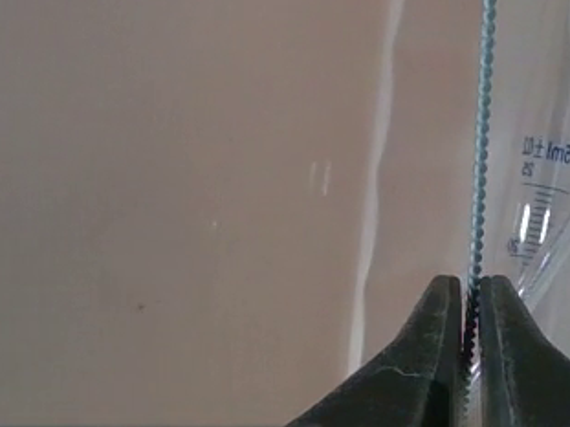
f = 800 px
Work out how far the spot at pixel [559, 99] is from the camera's viewpoint. A rough figure will do. Answer: 20 centimeters
Please estimate how far the spot at pixel [422, 233] lies from the spot at pixel [559, 99]. A rough figure will do. Answer: 5 centimeters
Looking at this photo, is the spot at pixel [57, 376] or the spot at pixel [422, 233] farther from where the picture was taken? Answer: the spot at pixel [422, 233]
As seen in the photo, which lies farther from the camera: the spot at pixel [65, 13] or the spot at pixel [497, 70]? Answer: the spot at pixel [497, 70]
Is the spot at pixel [198, 209] further away from the camera than the spot at pixel [112, 59]? True or false? Answer: true
